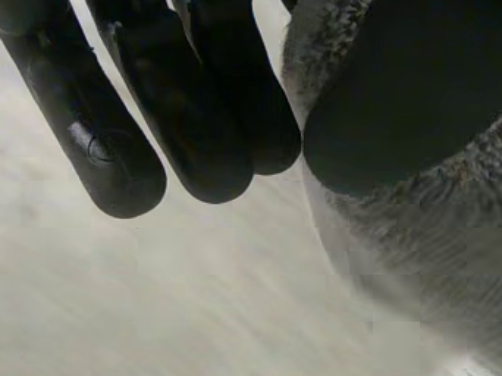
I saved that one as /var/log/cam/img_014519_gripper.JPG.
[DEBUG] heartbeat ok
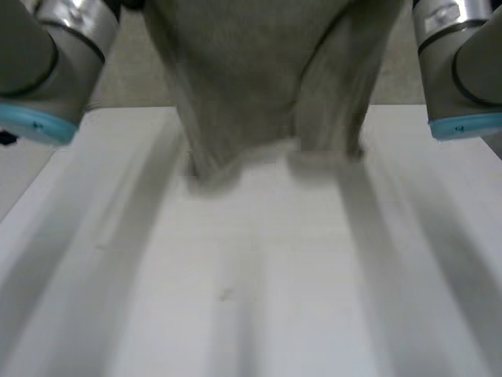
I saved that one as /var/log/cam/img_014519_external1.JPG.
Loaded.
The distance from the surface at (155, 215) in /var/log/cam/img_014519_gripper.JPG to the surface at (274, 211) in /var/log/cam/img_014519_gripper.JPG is 125 mm.
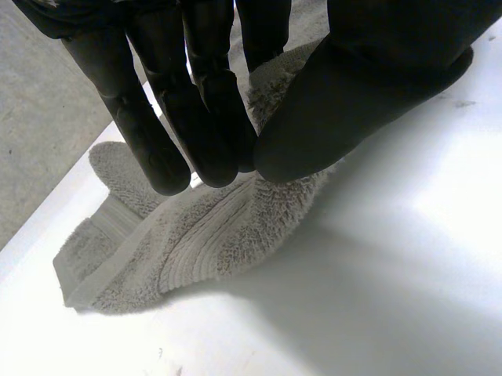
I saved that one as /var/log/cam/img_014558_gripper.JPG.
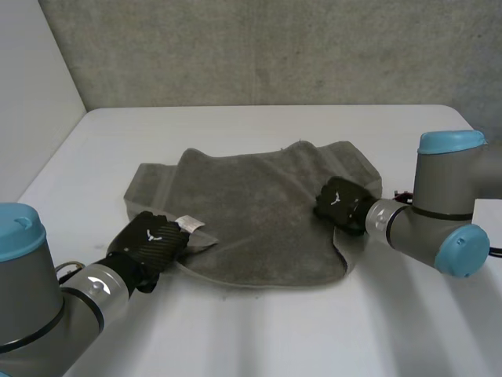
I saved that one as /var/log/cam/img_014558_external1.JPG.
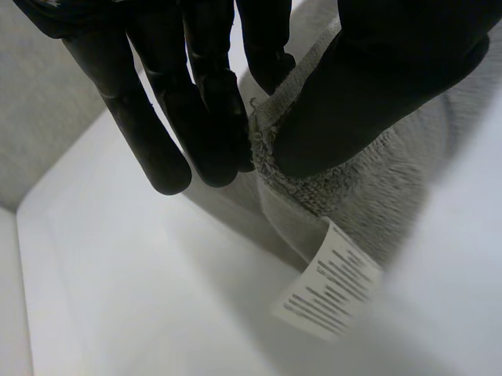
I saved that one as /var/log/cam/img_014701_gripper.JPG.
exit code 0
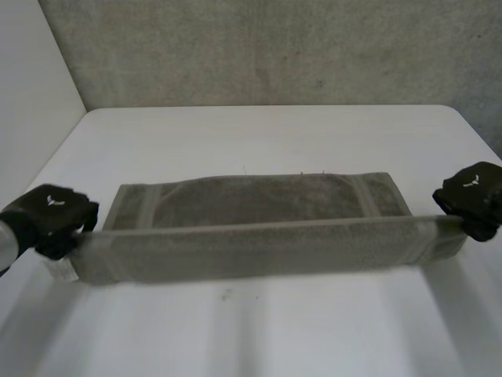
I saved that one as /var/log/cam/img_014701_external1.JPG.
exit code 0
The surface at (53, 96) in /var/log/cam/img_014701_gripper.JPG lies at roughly 601 mm from the camera.
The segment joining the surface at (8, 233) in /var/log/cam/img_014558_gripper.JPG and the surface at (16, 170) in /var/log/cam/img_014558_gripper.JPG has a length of 126 mm.
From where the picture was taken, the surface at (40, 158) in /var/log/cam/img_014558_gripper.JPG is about 614 mm away.
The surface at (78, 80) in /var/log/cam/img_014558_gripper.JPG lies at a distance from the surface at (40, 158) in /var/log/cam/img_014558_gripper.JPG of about 179 mm.
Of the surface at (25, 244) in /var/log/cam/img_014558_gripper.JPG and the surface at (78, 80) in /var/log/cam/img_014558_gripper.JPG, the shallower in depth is the surface at (25, 244) in /var/log/cam/img_014558_gripper.JPG.
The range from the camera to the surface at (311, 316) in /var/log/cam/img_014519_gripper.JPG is 543 mm.
